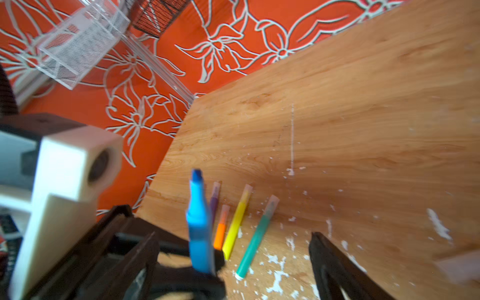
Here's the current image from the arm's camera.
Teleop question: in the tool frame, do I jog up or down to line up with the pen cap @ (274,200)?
For pointing at the pen cap @ (274,200), the required vertical shift in gripper coordinates is down.

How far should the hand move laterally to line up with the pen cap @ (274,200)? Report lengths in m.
About 0.067 meters to the right.

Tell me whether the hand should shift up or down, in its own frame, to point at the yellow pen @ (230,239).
It's down in the gripper's frame.

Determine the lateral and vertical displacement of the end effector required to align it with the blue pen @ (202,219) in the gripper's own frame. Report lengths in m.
Move 0.028 meters to the left and 0.027 meters down.

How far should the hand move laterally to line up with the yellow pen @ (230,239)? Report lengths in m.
About 0.009 meters to the left.

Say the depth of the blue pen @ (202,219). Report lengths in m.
It's roughly 0.143 meters from the lens.

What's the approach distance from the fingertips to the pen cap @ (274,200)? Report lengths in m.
Still 0.164 meters.

